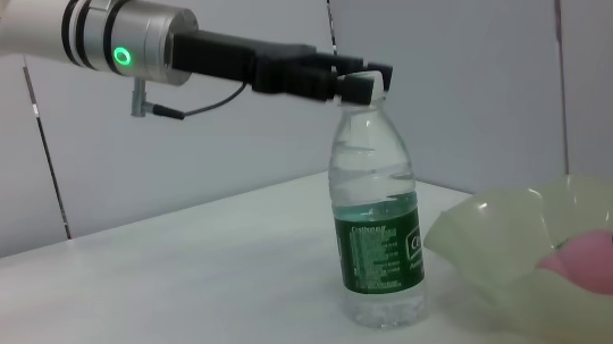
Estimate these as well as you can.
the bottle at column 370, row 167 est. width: 0.057 m.
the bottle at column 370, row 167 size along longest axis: 0.155 m.
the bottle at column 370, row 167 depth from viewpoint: 0.452 m.
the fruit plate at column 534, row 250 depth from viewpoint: 0.547 m.
